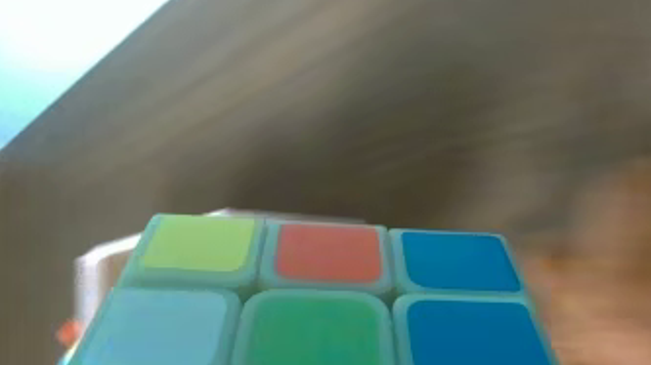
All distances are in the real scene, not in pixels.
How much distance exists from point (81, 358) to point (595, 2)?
11.26 inches

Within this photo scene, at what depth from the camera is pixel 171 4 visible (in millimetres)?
616

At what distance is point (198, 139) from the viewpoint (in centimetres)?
55.2

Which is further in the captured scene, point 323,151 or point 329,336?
point 323,151

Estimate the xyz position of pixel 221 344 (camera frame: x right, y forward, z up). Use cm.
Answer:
(-1.3, 7.8, -2.0)

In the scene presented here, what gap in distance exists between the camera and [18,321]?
0.883 meters

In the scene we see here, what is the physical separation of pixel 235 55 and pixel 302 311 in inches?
18.07

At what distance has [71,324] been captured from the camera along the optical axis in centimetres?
72.2

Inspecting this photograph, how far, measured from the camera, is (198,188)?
54.4 cm

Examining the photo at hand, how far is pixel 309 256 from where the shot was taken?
94mm

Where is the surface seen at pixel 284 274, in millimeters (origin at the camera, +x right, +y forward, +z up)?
(-6, 90, -13)

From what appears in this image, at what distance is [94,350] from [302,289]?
28 millimetres

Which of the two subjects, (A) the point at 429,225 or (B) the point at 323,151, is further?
(B) the point at 323,151

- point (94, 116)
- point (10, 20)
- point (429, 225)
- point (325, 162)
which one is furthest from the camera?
point (94, 116)

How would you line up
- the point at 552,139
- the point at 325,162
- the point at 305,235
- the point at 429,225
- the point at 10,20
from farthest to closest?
the point at 10,20 > the point at 325,162 > the point at 429,225 > the point at 552,139 > the point at 305,235

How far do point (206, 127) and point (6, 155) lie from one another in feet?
2.055

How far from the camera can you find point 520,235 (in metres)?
0.312

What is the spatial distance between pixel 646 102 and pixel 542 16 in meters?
0.068

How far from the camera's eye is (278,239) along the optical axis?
0.322 ft

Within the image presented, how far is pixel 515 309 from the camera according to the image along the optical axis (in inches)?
3.43

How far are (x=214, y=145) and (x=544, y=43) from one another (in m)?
0.300

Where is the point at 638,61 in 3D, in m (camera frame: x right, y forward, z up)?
(0.134, 0.277, 0.052)

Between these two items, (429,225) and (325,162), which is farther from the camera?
(325,162)
